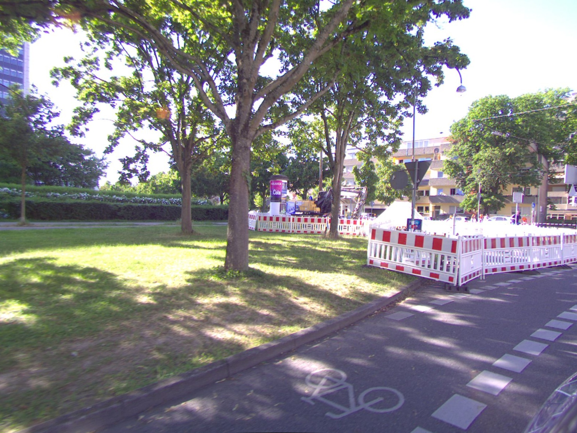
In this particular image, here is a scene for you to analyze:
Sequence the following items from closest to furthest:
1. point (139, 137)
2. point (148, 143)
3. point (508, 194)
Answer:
point (148, 143)
point (139, 137)
point (508, 194)

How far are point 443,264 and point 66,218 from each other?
24.3m

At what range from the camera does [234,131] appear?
711cm

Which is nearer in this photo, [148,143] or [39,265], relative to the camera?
[39,265]

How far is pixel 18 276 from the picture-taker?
6.68m

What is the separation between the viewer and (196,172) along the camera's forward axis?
21.6 metres

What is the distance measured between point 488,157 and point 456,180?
9.84m

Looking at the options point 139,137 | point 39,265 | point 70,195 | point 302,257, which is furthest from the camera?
point 70,195

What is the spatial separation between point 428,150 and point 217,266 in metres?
60.5

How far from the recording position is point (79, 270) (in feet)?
24.4

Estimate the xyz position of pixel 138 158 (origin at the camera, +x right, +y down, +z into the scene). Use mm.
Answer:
(-8189, -3061, 19345)

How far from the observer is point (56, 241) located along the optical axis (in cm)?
1245

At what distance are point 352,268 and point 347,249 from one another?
3.68 metres

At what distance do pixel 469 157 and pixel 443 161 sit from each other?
3924 millimetres

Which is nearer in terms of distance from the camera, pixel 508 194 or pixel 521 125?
pixel 521 125

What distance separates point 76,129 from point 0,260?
34.5 ft

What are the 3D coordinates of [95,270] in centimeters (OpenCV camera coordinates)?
(-412, 111, 757)

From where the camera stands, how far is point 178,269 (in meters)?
7.74

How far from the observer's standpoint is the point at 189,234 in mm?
16933

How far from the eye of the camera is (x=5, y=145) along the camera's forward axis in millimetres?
17386

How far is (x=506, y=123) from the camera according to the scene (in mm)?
45429

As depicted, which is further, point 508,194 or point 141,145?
point 508,194

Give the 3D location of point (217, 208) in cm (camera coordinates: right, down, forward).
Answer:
(-672, -71, 3378)
